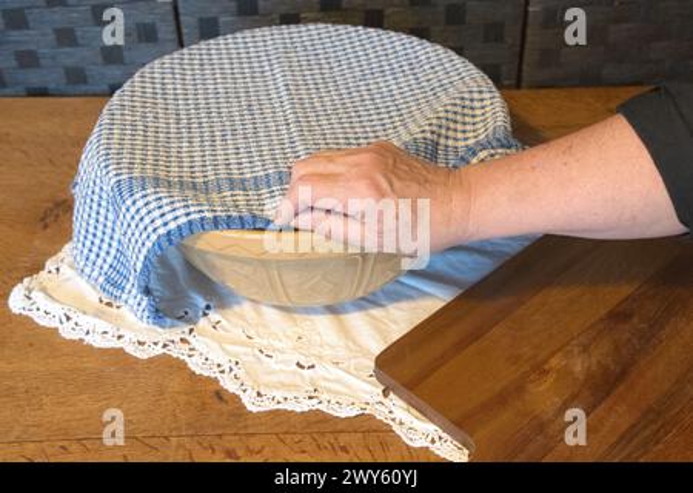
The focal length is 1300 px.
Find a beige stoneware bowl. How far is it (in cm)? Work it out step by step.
Pixel: (288, 267)
Edge pixels: (182, 251), (401, 273)
Size in pixels = √((401 − 182)² + (273 − 251)²) = 220 px
Physical size ≈ 13.7 cm
Depth = focal length × physical size / size in pixels = 1300 × 13.7 / 220 = 81.0 cm
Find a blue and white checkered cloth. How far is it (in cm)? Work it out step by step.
Pixel: (254, 139)
Edge pixels: (76, 213), (461, 59)
Size in pixels = √((461 − 76)² + (213 − 59)²) = 415 px
Physical size ≈ 28.9 cm
Depth = focal length × physical size / size in pixels = 1300 × 28.9 / 415 = 90.5 cm
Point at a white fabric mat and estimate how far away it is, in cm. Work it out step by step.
Pixel: (282, 339)
Edge pixels: (10, 302), (522, 247)
Size in pixels = √((522 − 10)² + (302 − 247)²) = 515 px
Physical size ≈ 34.5 cm
Depth = focal length × physical size / size in pixels = 1300 × 34.5 / 515 = 87.1 cm
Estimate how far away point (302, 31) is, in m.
1.010
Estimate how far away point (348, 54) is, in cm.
98.5
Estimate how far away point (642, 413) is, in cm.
77.6
